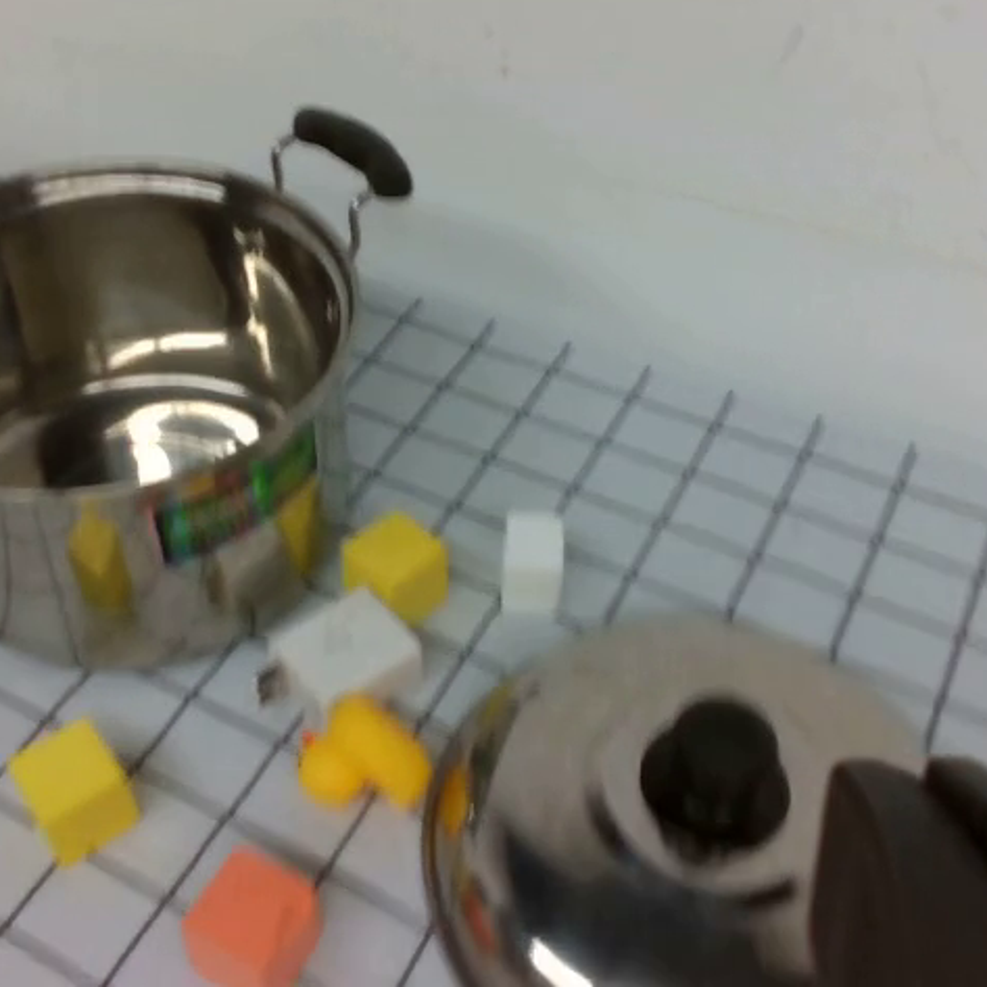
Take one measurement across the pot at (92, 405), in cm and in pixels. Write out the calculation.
Physical size ≈ 25.0 cm
Edge pixels: (87, 166), (198, 652)
Size in pixels = √((198 - 87)² + (652 - 166)²) = 499 px
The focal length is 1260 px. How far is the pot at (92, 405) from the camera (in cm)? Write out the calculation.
Depth = focal length × physical size / size in pixels = 1260 × 25.0 / 499 = 63.1 cm
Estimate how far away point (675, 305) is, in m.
0.704
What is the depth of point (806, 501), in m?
0.647
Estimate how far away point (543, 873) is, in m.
0.466
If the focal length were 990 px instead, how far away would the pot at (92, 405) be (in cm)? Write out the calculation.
Depth = focal length × physical size / size in pixels = 990 × 25.0 / 499 = 49.6 cm
